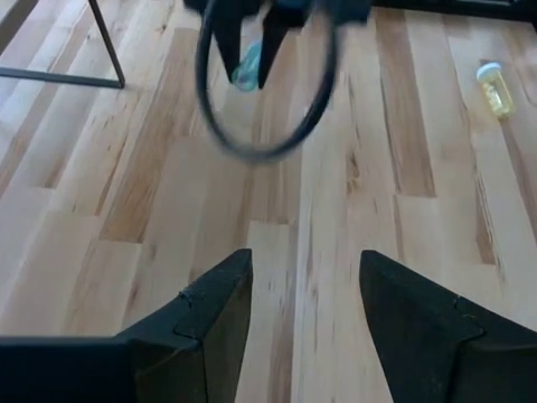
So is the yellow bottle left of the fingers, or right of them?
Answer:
right
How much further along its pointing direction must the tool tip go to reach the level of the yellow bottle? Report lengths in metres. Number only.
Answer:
0.344
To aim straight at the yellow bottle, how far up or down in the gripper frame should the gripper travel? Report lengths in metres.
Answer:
up: 0.040
